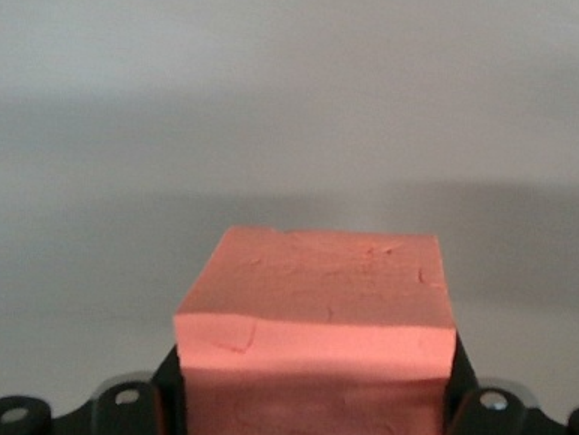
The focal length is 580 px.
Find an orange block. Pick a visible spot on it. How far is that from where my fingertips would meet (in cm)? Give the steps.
Where the fingertips would meet: at (323, 365), depth: about 16.4 cm
Orange block: at (317, 335), depth: about 12.4 cm
Forward = object depth - fingertip depth = 12.4 - 16.4 = -4.0 cm
Right of the fingertips: about 0.1 cm
Down from the fingertips: about -2.2 cm
Straight-line distance = sqrt(forward^2 + right^2 + down^2) = sqrt((-4.0)^2 + 0.1^2 + (-2.2)^2) = 4.6 cm
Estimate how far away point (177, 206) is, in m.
0.294
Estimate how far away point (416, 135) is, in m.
0.275
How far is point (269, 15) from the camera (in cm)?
27.4
